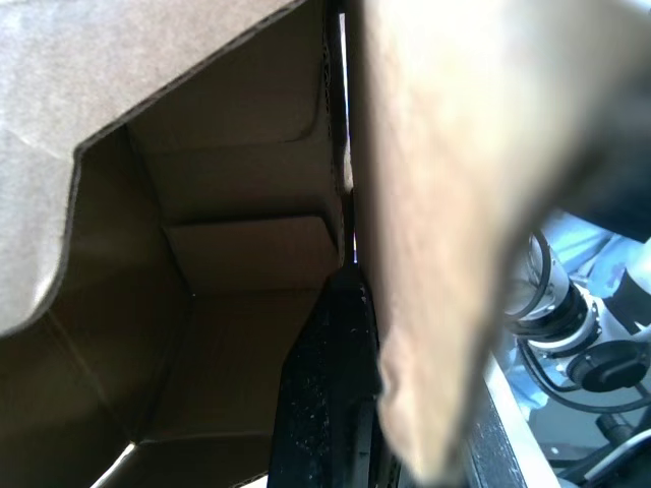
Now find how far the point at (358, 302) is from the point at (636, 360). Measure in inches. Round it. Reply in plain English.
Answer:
From the point at (636, 360) to the point at (358, 302) it is 13in.
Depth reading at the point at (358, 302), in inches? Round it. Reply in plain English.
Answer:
The estimated depth of the point at (358, 302) from the camera is 3in.
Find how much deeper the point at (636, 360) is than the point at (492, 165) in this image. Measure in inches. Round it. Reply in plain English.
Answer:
The point at (636, 360) sits deeper in the scene than the point at (492, 165), by 9in.
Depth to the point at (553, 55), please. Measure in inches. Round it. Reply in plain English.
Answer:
The point at (553, 55) sits 3in from the camera.
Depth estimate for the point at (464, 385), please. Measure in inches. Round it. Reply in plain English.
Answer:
The point at (464, 385) lies at roughly 2in from the camera.
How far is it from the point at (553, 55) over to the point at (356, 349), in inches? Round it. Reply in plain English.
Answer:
The real-world distance between the point at (553, 55) and the point at (356, 349) is approximately 3in.
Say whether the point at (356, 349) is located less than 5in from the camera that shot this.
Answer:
Yes.
